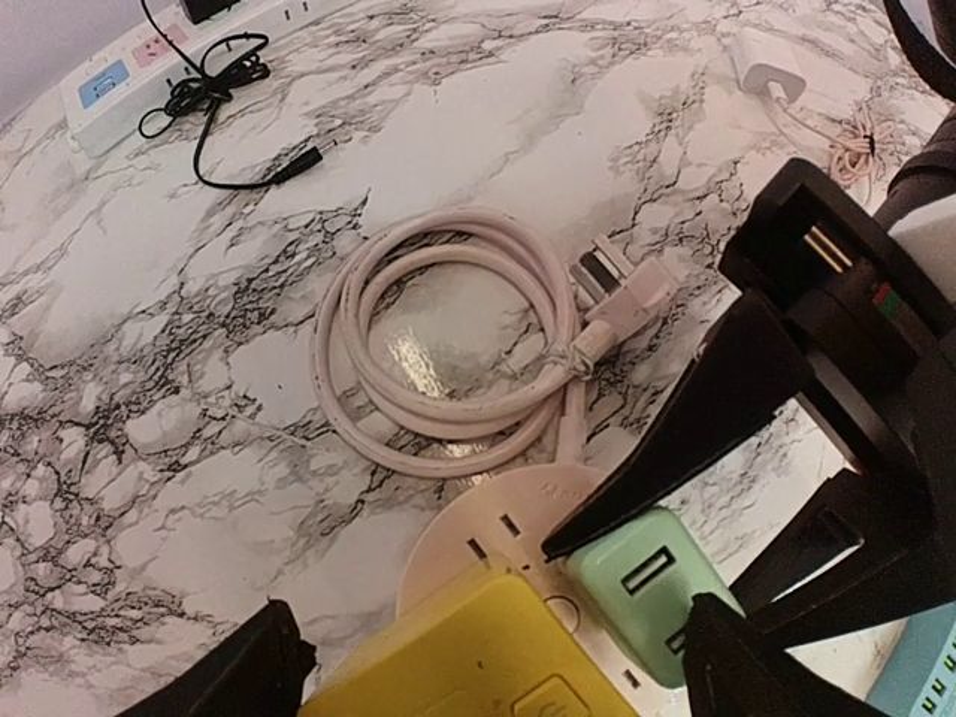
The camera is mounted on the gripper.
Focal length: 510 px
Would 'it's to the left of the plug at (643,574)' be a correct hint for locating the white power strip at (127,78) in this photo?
yes
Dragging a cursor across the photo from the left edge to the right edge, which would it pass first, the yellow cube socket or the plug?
the yellow cube socket
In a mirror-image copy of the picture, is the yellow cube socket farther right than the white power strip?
no
